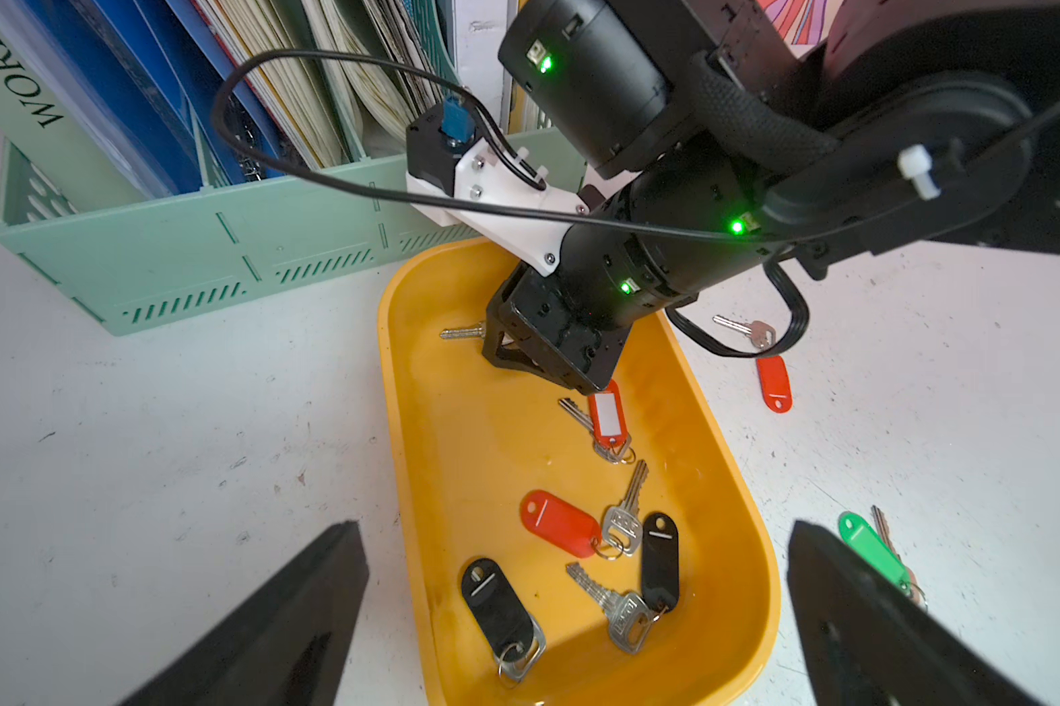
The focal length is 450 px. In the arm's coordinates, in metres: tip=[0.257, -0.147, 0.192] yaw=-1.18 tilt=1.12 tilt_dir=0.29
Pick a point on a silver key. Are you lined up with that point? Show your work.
Silver key: at (630, 620)
Spot straight below the gripper: (508, 615)
Offset right in the picture ≈ 0.067 m
Offset up in the picture ≈ -0.003 m
Picture right, in the arm's axes = (cos(yaw), sin(yaw)) = (cos(-1.18), sin(-1.18)) = (0.381, -0.925)
Picture up, in the arm's axes = (-sin(yaw), cos(yaw)) = (0.925, 0.381)
Move = offset right × picture right + offset up × picture up = 0.067 × (0.381, -0.925) + (-0.003) × (0.925, 0.381) = (0.023, -0.063) m
Target = tip + move = (0.257, -0.147) + (0.023, -0.063) = (0.280, -0.210) m
Distance to move = √(0.023² + (-0.063)²) = 0.067 m
Lined up (within 0.02 m)? 0.067 ≥ 0.02, so no
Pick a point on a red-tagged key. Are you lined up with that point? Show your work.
Red-tagged key: at (553, 519)
Spot straight below the gripper: (508, 615)
Offset right in the picture ≈ 0.023 m
Offset up in the picture ≈ 0.043 m
Picture right, in the arm's axes = (cos(yaw), sin(yaw)) = (cos(-1.18), sin(-1.18)) = (0.381, -0.925)
Picture up, in the arm's axes = (-sin(yaw), cos(yaw)) = (0.925, 0.381)
Move = offset right × picture right + offset up × picture up = 0.023 × (0.381, -0.925) + 0.043 × (0.925, 0.381) = (0.049, -0.005) m
Target = tip + move = (0.257, -0.147) + (0.049, -0.005) = (0.306, -0.152) m
Distance to move = √(0.049² + (-0.005)²) = 0.049 m
Lined up (within 0.02 m)? 0.049 ≥ 0.02, so no
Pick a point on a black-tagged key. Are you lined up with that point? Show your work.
Black-tagged key: at (661, 592)
Spot straight below the gripper: (508, 615)
Offset right in the picture ≈ 0.085 m
Offset up in the picture ≈ 0.009 m
Picture right, in the arm's axes = (cos(yaw), sin(yaw)) = (cos(-1.18), sin(-1.18)) = (0.381, -0.925)
Picture up, in the arm's axes = (-sin(yaw), cos(yaw)) = (0.925, 0.381)
Move = offset right × picture right + offset up × picture up = 0.085 × (0.381, -0.925) + 0.009 × (0.925, 0.381) = (0.041, -0.075) m
Target = tip + move = (0.257, -0.147) + (0.041, -0.075) = (0.298, -0.222) m
Distance to move = √(0.041² + (-0.075)²) = 0.085 m
Lined up (within 0.02 m)? 0.085 ≥ 0.02, so no
